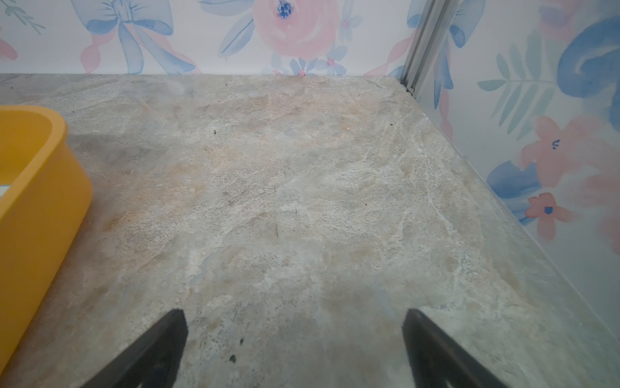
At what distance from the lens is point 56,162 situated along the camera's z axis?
6.35 inches

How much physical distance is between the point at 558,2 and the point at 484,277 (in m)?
0.292

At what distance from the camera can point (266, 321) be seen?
0.162 m

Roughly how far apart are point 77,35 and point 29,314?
43.3 centimetres

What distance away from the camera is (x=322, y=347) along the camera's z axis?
0.156 metres

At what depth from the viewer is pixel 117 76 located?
369mm

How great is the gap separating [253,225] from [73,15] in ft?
1.481

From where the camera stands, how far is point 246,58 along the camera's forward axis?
1.368 ft

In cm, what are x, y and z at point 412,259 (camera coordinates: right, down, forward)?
(8.7, 5.2, 20.4)

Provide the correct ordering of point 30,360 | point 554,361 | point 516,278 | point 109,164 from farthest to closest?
point 109,164
point 516,278
point 554,361
point 30,360

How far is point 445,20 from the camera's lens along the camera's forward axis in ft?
1.322

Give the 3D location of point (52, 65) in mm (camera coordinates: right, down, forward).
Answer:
(-448, -208, 374)

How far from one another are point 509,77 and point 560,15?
2.62 inches

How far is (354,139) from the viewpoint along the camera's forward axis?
0.306m

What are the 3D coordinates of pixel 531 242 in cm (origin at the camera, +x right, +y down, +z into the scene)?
(21.1, 4.3, 23.1)

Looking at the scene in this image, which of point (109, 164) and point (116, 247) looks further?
point (109, 164)

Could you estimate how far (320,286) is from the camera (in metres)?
0.181

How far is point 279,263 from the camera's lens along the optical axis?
0.189 metres

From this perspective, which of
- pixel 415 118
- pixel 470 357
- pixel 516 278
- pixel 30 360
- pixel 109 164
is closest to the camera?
pixel 470 357

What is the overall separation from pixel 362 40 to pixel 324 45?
0.073 metres

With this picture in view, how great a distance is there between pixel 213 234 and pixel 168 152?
126mm

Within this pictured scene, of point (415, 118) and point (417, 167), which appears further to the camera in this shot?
point (415, 118)

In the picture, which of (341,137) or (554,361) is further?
(341,137)
